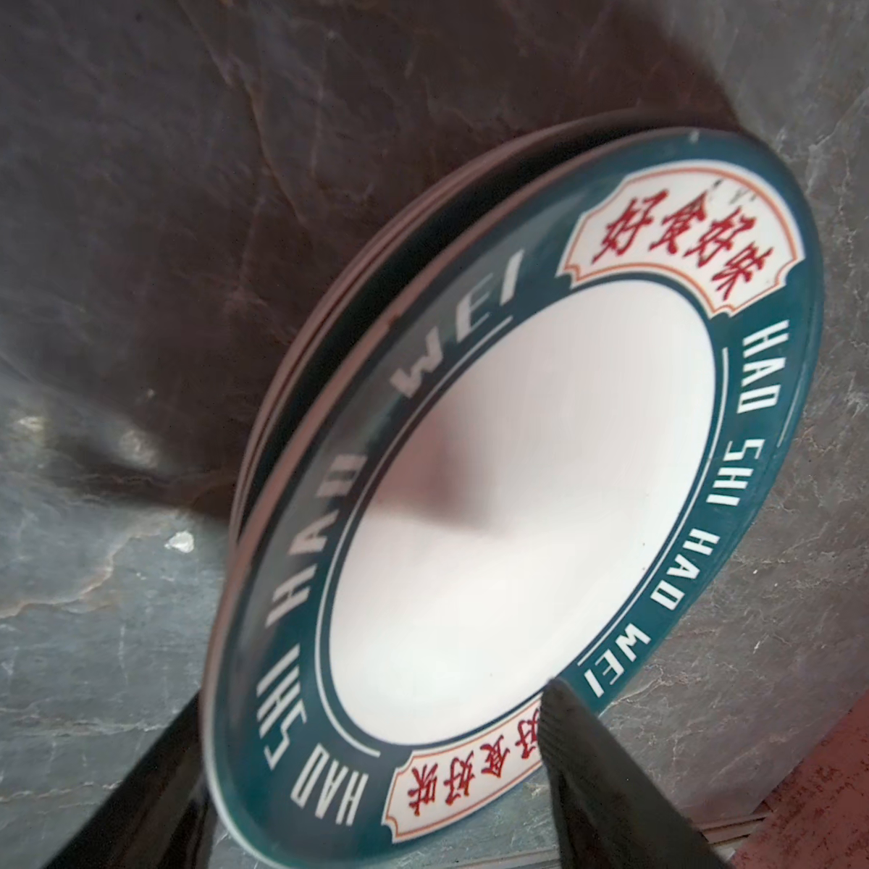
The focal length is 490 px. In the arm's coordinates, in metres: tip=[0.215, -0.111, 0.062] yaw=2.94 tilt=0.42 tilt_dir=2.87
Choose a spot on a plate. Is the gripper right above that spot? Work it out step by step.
Plate: pixel (522, 478)
Going straight down, the gripper lands at: (355, 640)
Offset right in the image ≈ 0.052 m
Offset up in the image ≈ 0.018 m
Image right, in the arm's axes = (cos(yaw), sin(yaw)) = (cos(2.94), sin(2.94)) = (-0.980, 0.200)
Image up, in the arm's axes = (-sin(yaw), cos(yaw)) = (-0.200, -0.980)
Move = offset right × image right + offset up × image up = 0.052 × (-0.980, 0.200) + 0.018 × (-0.200, -0.980) = (-0.055, -0.007) m
Target = tip + move = (0.215, -0.111) + (-0.055, -0.007) = (0.160, -0.118) m
Length of the move = √((-0.055)² + (-0.007)²) = 0.055 m
Lined up (within 0.02 m)? 0.055 ≥ 0.02, so no
